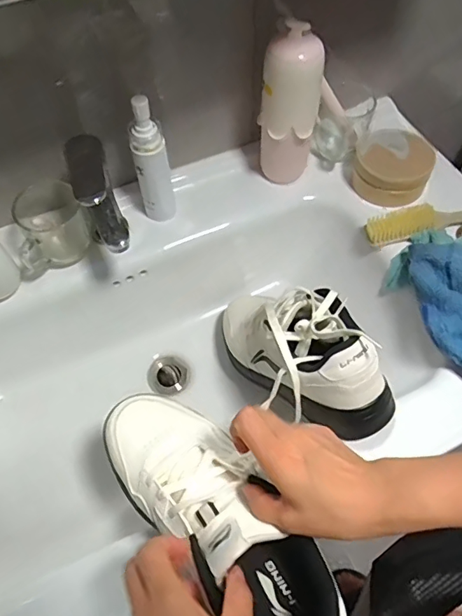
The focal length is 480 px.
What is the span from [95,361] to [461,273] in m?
0.475

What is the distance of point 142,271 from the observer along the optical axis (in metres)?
0.660

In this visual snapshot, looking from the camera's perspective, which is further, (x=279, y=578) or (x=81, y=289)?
(x=81, y=289)

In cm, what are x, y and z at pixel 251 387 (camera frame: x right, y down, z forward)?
(2.8, 10.8, 65.6)

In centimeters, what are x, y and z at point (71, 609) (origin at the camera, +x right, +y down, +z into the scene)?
(-14.7, 27.8, 44.8)

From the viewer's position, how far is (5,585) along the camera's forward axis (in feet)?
1.771

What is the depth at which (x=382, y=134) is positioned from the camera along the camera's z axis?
68.9 centimetres

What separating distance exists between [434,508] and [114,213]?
1.399 feet

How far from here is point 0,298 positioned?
0.597 meters

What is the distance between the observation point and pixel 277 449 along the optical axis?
0.353m

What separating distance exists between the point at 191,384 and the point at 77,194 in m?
0.314

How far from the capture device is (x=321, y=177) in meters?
0.720

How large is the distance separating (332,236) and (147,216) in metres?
0.262

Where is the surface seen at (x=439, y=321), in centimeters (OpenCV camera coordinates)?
(24.0, 1.6, 56.0)

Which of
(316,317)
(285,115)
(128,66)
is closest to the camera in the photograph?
(316,317)

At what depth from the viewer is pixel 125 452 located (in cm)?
44.2

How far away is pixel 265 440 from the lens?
1.170ft

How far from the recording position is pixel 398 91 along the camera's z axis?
3.133 ft

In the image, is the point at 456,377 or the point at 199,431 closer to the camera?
the point at 199,431

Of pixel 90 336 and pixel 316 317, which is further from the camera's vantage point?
pixel 90 336

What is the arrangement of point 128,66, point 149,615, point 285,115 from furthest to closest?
1. point 128,66
2. point 285,115
3. point 149,615

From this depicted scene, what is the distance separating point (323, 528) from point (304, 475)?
0.037 meters

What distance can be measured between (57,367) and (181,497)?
31.6 cm
